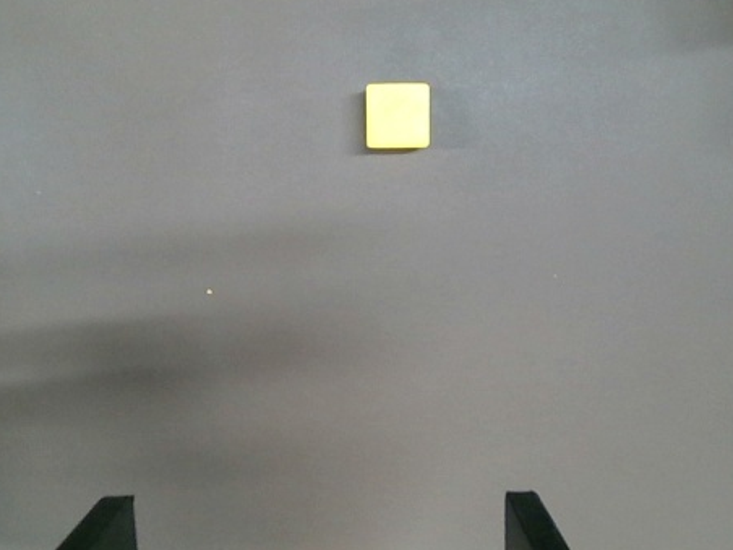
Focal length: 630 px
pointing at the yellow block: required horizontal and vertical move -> Right by 1.6 inches, up by 6.2 inches
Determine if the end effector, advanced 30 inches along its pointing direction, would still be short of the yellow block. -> Nope
